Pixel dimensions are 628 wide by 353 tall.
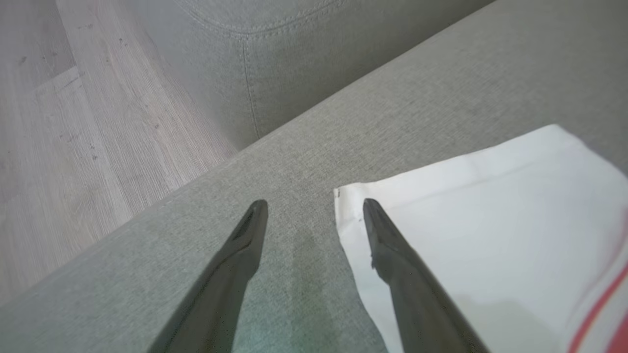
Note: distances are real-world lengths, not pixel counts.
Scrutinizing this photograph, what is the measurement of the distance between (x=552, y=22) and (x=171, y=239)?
0.314m

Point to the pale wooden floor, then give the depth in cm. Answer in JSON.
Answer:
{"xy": [49, 147], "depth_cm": 55.5}

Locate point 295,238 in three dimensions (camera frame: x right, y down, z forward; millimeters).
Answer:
(-10, 26, 122)

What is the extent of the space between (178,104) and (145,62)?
0.189 m

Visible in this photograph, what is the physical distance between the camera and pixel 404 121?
5.78 inches

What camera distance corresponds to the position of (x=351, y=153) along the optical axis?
14.1 centimetres

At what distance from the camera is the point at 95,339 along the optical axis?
110 millimetres

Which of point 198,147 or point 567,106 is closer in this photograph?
point 567,106

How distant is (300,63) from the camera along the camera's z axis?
246mm

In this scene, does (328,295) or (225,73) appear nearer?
(328,295)

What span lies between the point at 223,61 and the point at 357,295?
0.248 m

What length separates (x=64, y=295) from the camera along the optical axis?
12.5cm

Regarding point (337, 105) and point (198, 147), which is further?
point (198, 147)

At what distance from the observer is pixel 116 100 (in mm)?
596

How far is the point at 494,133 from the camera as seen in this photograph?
135 millimetres

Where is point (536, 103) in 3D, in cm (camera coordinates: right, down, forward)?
(13.6, -5.1, 14.0)

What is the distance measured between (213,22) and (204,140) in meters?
0.367

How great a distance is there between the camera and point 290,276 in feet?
0.374
